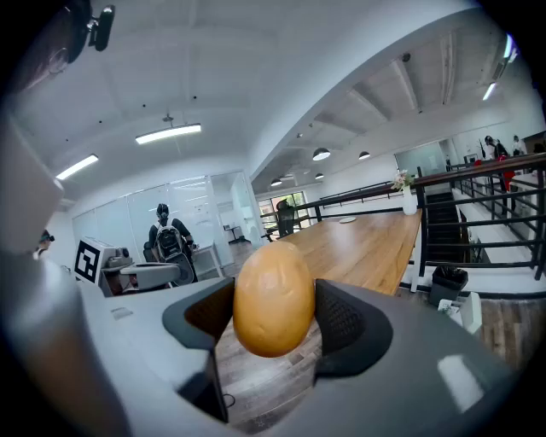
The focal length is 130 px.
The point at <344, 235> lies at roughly 2.6 ft from the camera.
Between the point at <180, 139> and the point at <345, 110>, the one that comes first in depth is the point at <180, 139>.
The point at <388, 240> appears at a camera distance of 1.7 ft.
